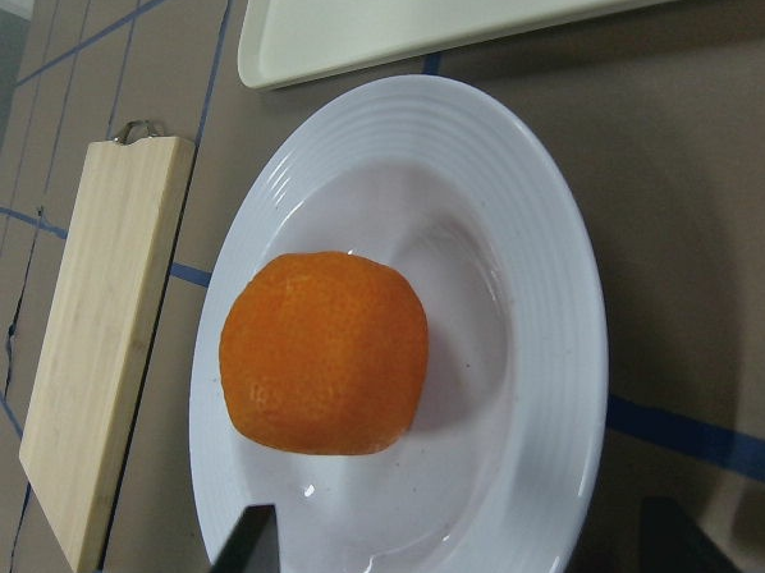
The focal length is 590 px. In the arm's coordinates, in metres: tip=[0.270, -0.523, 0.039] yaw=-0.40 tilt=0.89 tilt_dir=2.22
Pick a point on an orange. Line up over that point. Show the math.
Orange: at (325, 342)
Where the gripper would land: (479, 517)
Offset right in the picture ≈ -0.029 m
Offset up in the picture ≈ 0.051 m
Picture right, in the arm's axes = (cos(yaw), sin(yaw)) = (cos(-0.40), sin(-0.40)) = (0.921, -0.389)
Picture up, in the arm's axes = (-sin(yaw), cos(yaw)) = (0.389, 0.921)
Move = offset right × picture right + offset up × picture up = -0.029 × (0.921, -0.389) + 0.051 × (0.389, 0.921) = (-0.007, 0.058) m
Target = tip + move = (0.270, -0.523) + (-0.007, 0.058) = (0.263, -0.465) m
Length of the move = √((-0.007)² + 0.058²) = 0.058 m
Already lined up (within 0.02 m)? 0.058 ≥ 0.02, so no
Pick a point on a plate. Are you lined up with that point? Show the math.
Plate: at (416, 175)
Where the gripper would land: (479, 517)
Offset right in the picture ≈ -0.021 m
Offset up in the picture ≈ 0.115 m
Picture right, in the arm's axes = (cos(yaw), sin(yaw)) = (cos(-0.40), sin(-0.40)) = (0.921, -0.389)
Picture up, in the arm's axes = (-sin(yaw), cos(yaw)) = (0.389, 0.921)
Move = offset right × picture right + offset up × picture up = -0.021 × (0.921, -0.389) + 0.115 × (0.389, 0.921) = (0.025, 0.114) m
Target = tip + move = (0.270, -0.523) + (0.025, 0.114) = (0.295, -0.409) m
Length of the move = √(0.025² + 0.114²) = 0.117 m
Lined up (within 0.02 m)? 0.117 ≥ 0.02, so no
